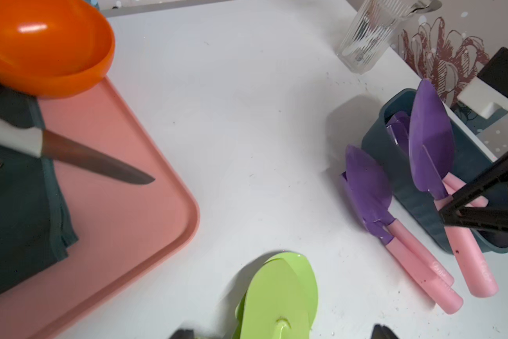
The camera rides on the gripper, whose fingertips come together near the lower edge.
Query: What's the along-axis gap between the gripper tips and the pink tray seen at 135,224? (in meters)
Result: 0.143 meters
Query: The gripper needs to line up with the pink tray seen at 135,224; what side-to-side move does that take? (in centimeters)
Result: Left 13.7 centimeters
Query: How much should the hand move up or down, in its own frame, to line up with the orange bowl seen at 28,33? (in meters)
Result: Up 0.099 meters
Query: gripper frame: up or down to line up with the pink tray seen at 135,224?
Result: Down
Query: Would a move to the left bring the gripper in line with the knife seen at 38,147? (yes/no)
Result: Yes
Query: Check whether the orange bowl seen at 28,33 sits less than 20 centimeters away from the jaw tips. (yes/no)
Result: No
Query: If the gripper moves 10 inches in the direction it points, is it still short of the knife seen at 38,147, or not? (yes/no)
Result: No
